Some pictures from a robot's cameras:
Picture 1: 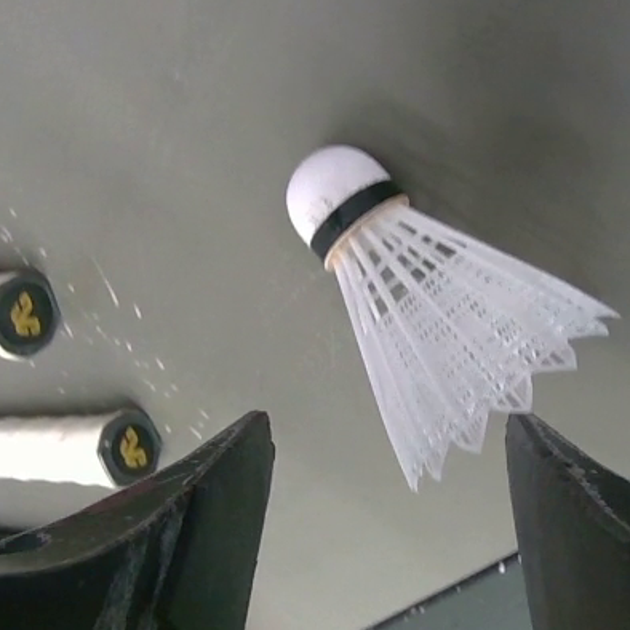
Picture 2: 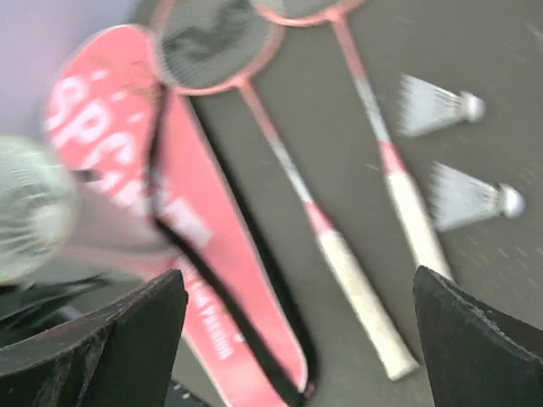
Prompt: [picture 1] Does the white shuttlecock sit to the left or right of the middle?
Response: Right.

